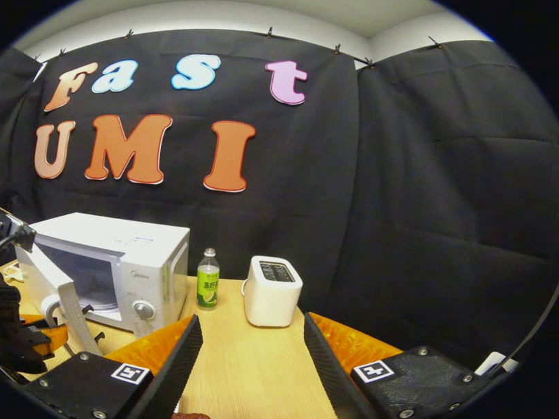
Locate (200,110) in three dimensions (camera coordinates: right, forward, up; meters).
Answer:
(-0.276, 0.688, 0.417)

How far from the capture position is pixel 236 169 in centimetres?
75.3

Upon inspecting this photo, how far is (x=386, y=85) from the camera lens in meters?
0.799

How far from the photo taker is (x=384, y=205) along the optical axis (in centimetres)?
77.6

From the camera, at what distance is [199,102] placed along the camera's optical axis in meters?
0.682

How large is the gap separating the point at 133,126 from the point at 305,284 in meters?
0.994

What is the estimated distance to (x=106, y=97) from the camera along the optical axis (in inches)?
21.94

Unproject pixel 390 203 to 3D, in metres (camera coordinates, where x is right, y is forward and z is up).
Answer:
(0.427, 0.756, 0.030)

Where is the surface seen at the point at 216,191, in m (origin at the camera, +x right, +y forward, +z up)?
(-0.219, 0.744, 0.075)

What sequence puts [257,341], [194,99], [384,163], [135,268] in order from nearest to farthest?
[135,268] → [257,341] → [194,99] → [384,163]

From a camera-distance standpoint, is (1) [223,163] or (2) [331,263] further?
(2) [331,263]

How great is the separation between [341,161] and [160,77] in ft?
2.764

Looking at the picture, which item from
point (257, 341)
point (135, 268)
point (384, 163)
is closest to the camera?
point (135, 268)

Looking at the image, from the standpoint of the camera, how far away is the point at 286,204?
32.15 inches

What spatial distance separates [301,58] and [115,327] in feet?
4.323

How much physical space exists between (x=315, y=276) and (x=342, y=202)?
0.362 m

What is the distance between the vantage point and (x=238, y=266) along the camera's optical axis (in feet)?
2.613

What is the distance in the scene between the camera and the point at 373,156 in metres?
0.852

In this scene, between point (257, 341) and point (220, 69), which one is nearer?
point (257, 341)

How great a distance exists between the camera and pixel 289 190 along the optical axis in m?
0.814

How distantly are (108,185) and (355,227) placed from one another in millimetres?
999

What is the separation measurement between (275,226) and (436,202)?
1.975 ft

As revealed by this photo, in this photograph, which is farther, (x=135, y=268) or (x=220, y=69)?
(x=220, y=69)
